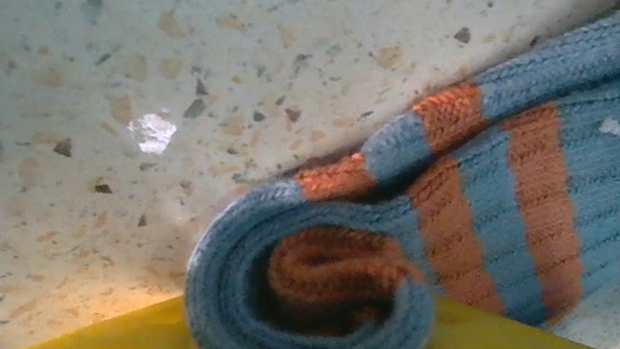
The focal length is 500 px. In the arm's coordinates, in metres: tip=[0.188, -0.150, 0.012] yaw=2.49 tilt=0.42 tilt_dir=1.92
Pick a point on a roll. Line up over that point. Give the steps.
Roll: at (312, 306)
Going straight down, the gripper lands at: (296, 291)
Offset right in the picture ~ -0.002 m
Offset up in the picture ~ 0.020 m, ignoring height (the point only appears below the landing spot because of the viewpoint)
Picture right, in the arm's axes = (cos(yaw), sin(yaw)) = (cos(2.49), sin(2.49)) = (-0.795, 0.606)
Picture up, in the arm's axes = (-sin(yaw), cos(yaw)) = (-0.606, -0.795)
Move = offset right * picture right + offset up * picture up = -0.002 * (-0.795, 0.606) + 0.020 * (-0.606, -0.795) = (-0.011, -0.017) m
Target = tip + move = (0.188, -0.150) + (-0.011, -0.017) = (0.177, -0.167) m
Distance to move = sqrt((-0.011)**2 + (-0.017)**2) = 0.02025 m
Lined up before moving (within 0.02 m)? 0.02025 >= 0.02, so no
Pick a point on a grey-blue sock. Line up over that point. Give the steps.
Grey-blue sock: at (554, 159)
Going straight down, the gripper lands at: (296, 291)
Offset right in the picture ~ 0.044 m
Offset up in the picture ~ 0.028 m
Picture right, in the arm's axes = (cos(yaw), sin(yaw)) = (cos(2.49), sin(2.49)) = (-0.795, 0.606)
Picture up, in the arm's axes = (-sin(yaw), cos(yaw)) = (-0.606, -0.795)
Move = offset right * picture right + offset up * picture up = 0.044 * (-0.795, 0.606) + 0.028 * (-0.606, -0.795) = (-0.052, 0.004) m
Target = tip + move = (0.188, -0.150) + (-0.052, 0.004) = (0.136, -0.146) m
Distance to move = sqrt((-0.052)**2 + 0.004**2) = 0.052 m
Lined up before moving (within 0.02 m)? 0.052 >= 0.02, so no
